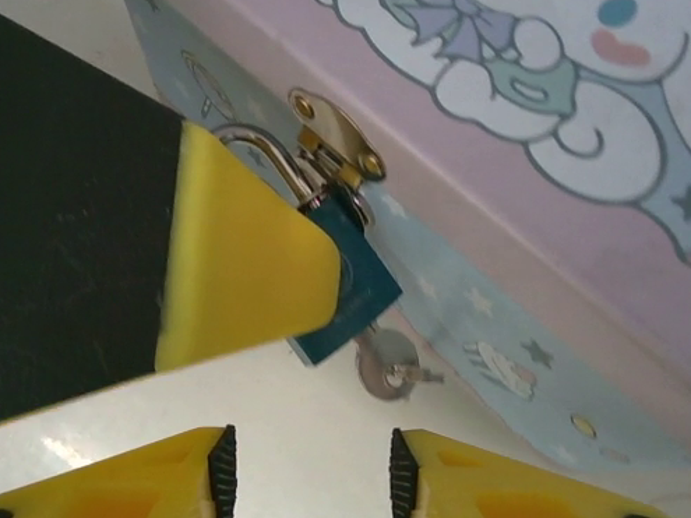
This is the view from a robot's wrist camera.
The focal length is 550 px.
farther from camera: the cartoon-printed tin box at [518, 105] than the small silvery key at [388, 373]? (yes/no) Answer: No
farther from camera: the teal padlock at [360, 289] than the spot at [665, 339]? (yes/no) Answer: Yes
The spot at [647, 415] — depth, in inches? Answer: 3.6 in
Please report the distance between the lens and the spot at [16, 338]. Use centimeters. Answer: 5.9 cm
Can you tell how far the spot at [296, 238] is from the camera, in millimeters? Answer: 90 mm
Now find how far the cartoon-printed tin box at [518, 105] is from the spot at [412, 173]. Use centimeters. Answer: 2.0 cm
